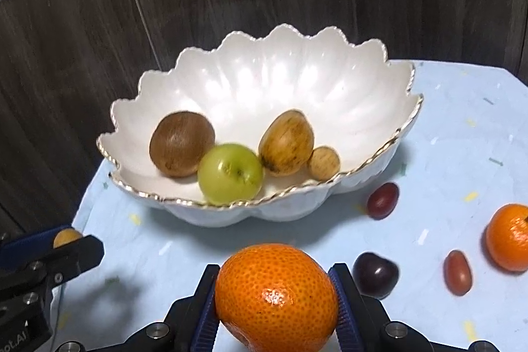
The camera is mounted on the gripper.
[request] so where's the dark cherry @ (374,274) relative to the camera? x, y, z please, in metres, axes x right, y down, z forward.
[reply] (0.058, 0.048, 0.166)
